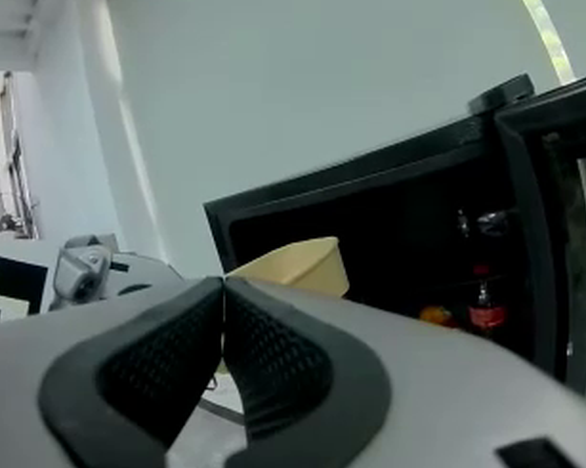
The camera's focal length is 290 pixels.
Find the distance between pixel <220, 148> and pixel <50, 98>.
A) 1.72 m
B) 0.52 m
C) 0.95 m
A
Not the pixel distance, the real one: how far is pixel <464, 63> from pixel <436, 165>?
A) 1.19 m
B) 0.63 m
B
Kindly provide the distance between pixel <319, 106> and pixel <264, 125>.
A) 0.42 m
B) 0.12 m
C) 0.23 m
C
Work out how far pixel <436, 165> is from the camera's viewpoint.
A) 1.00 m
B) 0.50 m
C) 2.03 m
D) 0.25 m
D
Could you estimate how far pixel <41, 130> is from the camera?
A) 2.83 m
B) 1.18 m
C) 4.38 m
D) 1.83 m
D
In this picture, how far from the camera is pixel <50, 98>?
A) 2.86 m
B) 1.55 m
B
